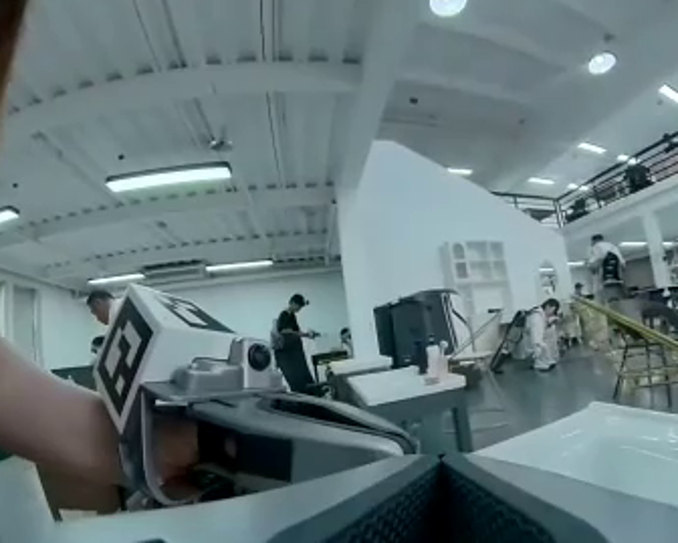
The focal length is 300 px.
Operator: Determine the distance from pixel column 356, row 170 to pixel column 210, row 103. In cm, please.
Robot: Just about 142.7 centimeters.
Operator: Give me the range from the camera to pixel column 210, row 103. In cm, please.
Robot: Roughly 234.5 centimeters from the viewpoint.
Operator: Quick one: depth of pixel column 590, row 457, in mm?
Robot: Around 302 millimeters.
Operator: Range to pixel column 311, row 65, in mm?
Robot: Looks like 2016 millimeters.
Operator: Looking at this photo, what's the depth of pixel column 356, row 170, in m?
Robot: It's 3.072 meters away.
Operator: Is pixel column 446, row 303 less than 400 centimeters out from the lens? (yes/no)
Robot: Yes
